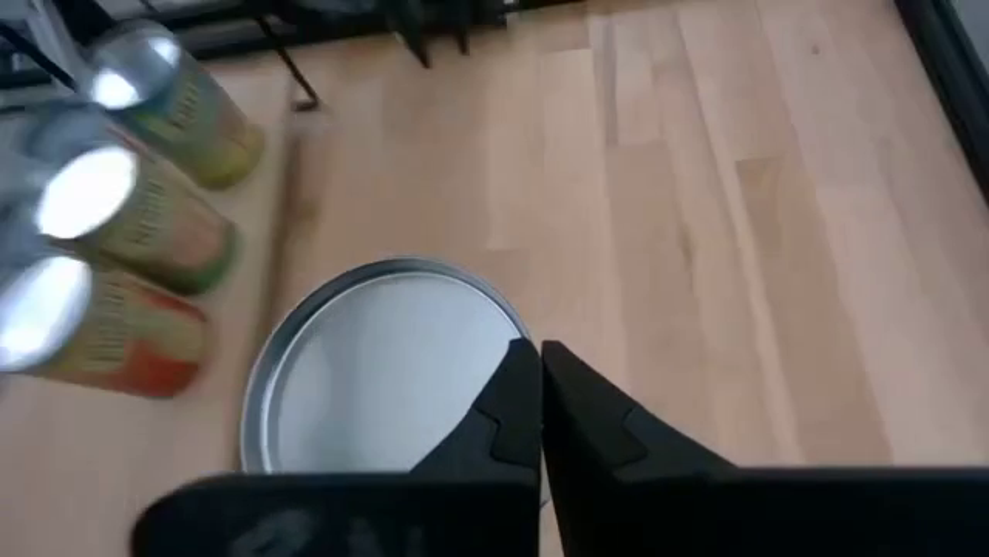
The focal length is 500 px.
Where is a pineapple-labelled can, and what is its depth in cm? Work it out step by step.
Pixel: (98, 331)
Opposite edges: (93, 386), (111, 267)
Size in the image = sqrt((111 - 93)^2 + (386 - 267)^2) = 120 px
Real size: about 6.6 cm
Depth = focal length * real size / size in the image = 500 * 6.6 / 120 = 27.5 cm
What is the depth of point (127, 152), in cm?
29.2
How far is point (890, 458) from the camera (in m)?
0.286
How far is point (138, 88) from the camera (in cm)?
31.1
